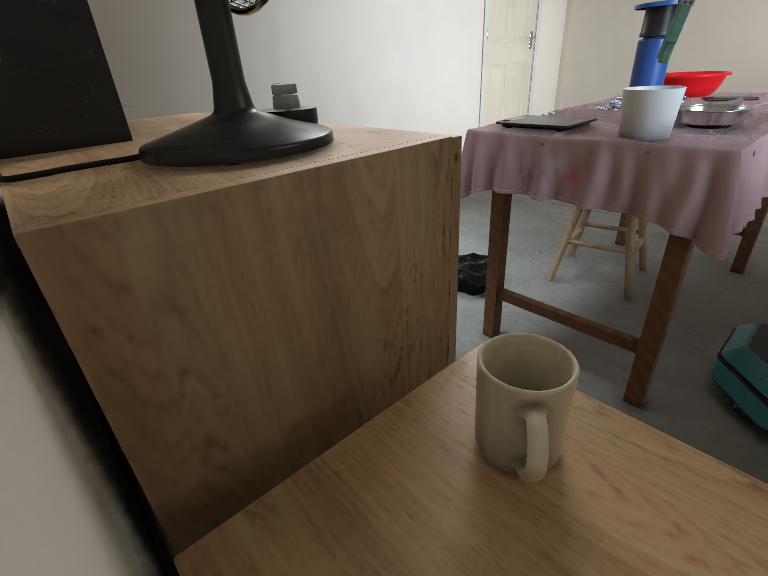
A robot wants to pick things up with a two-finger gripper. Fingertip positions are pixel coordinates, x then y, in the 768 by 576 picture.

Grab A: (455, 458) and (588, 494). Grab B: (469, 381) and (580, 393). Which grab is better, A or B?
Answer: B

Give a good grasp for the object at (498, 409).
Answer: [[468, 387], [582, 406]]

